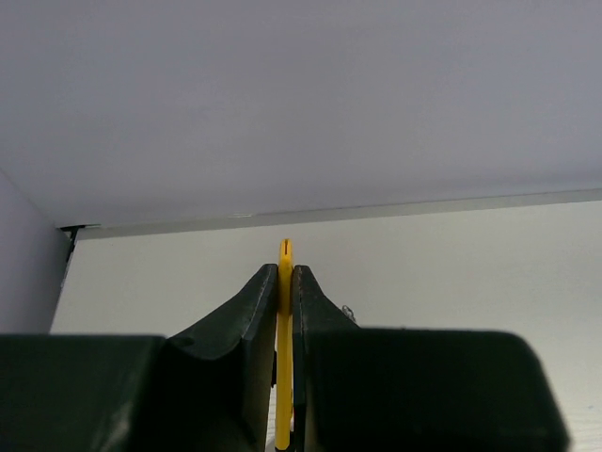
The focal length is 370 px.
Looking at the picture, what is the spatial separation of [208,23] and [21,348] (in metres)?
0.241

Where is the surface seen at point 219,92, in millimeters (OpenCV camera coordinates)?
(-57, -102, 269)

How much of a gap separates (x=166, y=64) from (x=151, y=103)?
35 millimetres

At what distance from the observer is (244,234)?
0.366 metres

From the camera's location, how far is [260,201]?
37.6 cm

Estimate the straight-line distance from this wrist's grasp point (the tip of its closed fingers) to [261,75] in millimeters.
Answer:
170

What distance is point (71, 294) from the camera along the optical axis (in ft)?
1.092

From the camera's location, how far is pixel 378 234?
1.188 feet

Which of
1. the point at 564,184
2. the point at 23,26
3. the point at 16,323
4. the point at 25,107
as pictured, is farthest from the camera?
the point at 564,184

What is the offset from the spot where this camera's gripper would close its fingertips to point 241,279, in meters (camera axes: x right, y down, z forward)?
(-0.046, 0.027, 0.189)

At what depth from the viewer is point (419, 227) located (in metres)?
0.366

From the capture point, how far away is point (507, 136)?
0.328 metres

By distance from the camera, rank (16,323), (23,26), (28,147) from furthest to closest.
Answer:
(16,323), (28,147), (23,26)

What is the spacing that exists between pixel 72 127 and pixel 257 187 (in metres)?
0.161

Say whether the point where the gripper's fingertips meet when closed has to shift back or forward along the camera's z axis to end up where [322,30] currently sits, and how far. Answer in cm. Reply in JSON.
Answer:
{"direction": "forward", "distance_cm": 8.8}

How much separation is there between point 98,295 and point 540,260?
0.410 meters

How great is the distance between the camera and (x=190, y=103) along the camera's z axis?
0.274 m

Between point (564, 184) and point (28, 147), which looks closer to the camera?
point (28, 147)

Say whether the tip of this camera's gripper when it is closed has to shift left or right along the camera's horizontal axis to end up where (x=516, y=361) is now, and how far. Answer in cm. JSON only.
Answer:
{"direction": "right", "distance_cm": 2.5}

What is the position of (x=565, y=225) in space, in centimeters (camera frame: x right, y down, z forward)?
(26.8, -0.6, 36.2)

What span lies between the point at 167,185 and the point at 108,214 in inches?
3.12

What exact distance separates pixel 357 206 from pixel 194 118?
0.611ft

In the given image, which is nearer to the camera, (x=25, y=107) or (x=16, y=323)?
(x=25, y=107)

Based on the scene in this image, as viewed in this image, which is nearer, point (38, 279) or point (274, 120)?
point (274, 120)

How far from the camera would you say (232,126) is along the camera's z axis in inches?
11.67

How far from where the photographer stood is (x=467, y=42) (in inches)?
9.93

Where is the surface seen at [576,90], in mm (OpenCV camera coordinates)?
(225, -114, 293)
